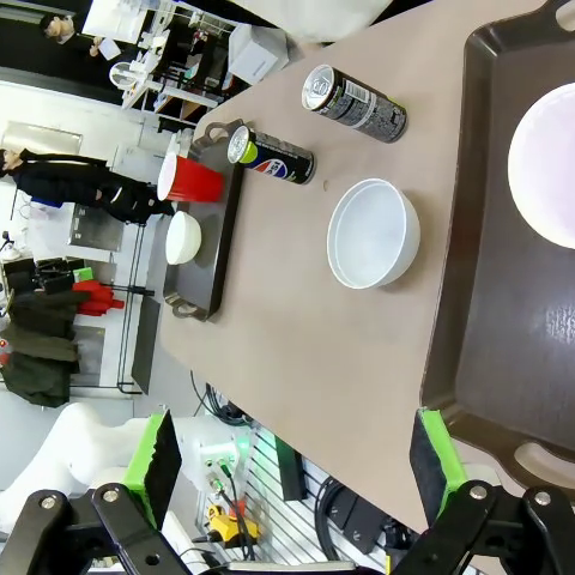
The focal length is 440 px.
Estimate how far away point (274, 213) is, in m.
0.661
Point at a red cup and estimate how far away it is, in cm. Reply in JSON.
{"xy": [185, 180], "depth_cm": 76.0}
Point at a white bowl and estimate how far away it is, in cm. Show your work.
Pixel: (374, 230)
Opposite edges: (373, 179), (373, 285)
Size in pixels = 285 - 179 = 106 px
True size ~ 11.1 cm
Distance from the camera = focal length * true size / size in pixels = 440 * 11.1 / 106 = 46.1 cm
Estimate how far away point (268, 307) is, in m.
0.644
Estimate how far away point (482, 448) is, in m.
0.311
